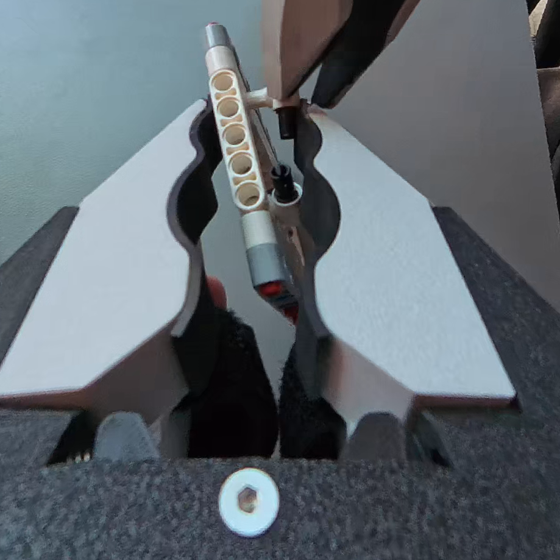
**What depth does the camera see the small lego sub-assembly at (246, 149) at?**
0.109 m.

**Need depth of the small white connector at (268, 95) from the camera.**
0.118 m.

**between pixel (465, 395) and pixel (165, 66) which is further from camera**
Pixel (165, 66).

